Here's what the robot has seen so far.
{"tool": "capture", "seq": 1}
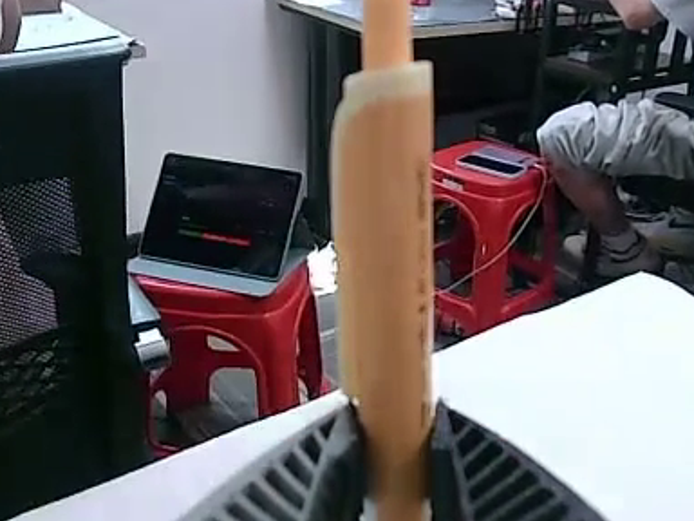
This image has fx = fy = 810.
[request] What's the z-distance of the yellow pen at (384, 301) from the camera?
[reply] I'd estimate 0.4ft.
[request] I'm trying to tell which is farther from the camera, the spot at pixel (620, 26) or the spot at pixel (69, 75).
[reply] The spot at pixel (620, 26), by depth.
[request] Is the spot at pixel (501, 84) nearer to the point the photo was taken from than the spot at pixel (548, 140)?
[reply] no
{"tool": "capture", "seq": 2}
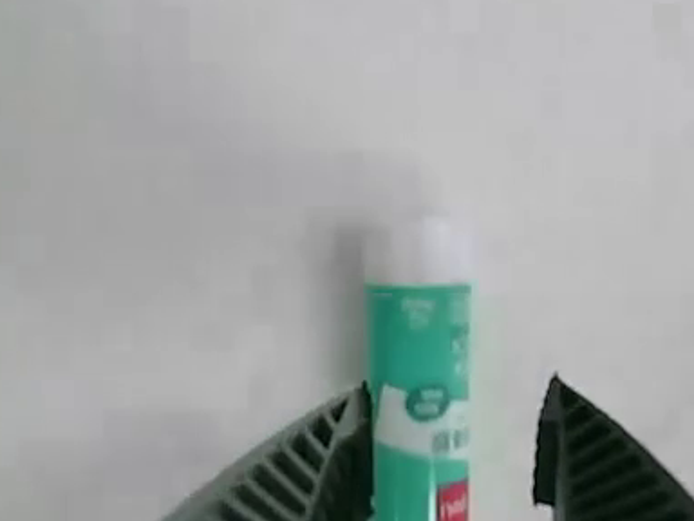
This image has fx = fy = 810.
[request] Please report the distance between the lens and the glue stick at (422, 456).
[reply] That's 0.5ft.
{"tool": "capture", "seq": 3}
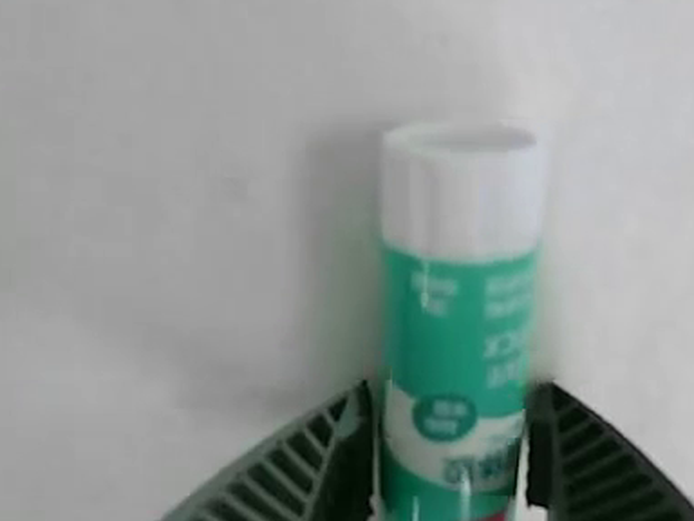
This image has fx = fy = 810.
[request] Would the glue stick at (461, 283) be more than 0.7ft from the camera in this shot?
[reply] no
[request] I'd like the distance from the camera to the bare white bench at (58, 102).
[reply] That's 0.4ft.
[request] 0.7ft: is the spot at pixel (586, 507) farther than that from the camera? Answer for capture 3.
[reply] no
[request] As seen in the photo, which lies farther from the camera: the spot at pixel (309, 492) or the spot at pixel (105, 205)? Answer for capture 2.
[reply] It's the spot at pixel (105, 205).
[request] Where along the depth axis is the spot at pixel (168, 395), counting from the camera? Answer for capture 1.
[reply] Around 5.5ft.
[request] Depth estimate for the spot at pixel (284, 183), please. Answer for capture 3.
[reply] The spot at pixel (284, 183) sits about 0.4ft away.
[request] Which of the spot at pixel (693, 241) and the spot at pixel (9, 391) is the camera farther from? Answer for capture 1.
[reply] Looks like the spot at pixel (693, 241).
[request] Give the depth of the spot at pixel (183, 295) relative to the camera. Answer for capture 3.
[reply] I'd estimate 0.4ft.
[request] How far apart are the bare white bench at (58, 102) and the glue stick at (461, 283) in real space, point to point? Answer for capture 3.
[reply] It's about 0.2ft.
